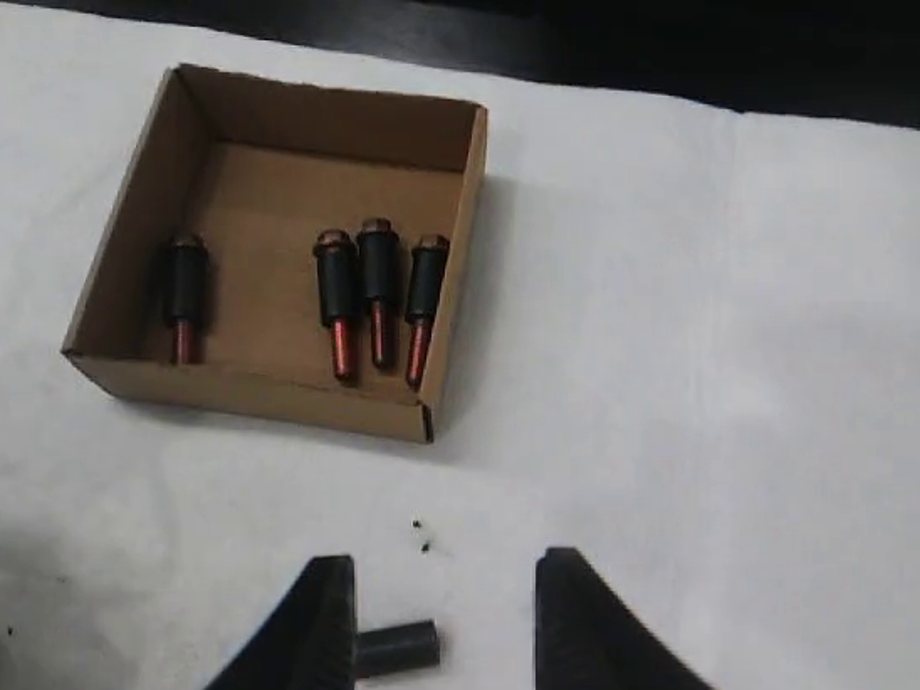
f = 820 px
What depth does the camera see the black sleeve at 398,650 at? -> ~31.4 centimetres
From this photo, how wide is the cardboard box at 261,388? -> ~15.2 centimetres
